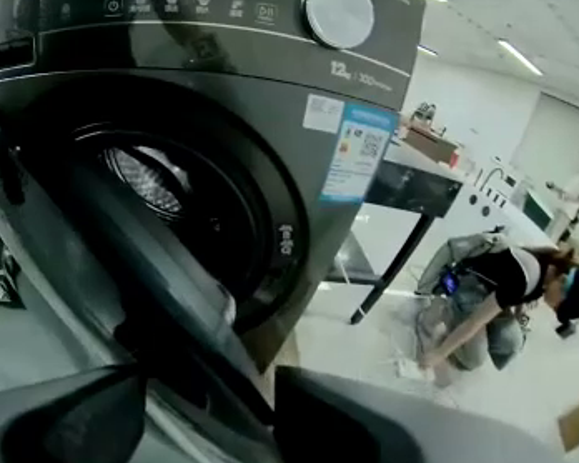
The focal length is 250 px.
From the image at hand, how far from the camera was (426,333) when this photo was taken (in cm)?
138.4

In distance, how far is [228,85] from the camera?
0.214m

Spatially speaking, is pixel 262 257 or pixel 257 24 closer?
pixel 257 24

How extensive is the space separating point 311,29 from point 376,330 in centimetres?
141.0

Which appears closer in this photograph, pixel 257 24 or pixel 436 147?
pixel 257 24

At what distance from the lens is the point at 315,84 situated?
0.762ft

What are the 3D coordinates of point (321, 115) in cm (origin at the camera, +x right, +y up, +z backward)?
(3.6, 11.5, -25.2)

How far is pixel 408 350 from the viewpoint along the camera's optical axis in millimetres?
1290

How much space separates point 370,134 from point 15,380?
982 mm

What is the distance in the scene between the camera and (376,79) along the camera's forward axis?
0.244m

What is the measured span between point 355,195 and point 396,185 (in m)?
0.561

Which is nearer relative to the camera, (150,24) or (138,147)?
(150,24)

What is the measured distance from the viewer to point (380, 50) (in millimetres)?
228

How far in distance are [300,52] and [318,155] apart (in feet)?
0.343

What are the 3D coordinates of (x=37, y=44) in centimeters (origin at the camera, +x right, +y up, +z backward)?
(-22.2, 19.4, -13.3)

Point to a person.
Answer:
(508, 285)

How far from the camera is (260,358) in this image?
566 mm

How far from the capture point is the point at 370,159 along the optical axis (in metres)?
0.298
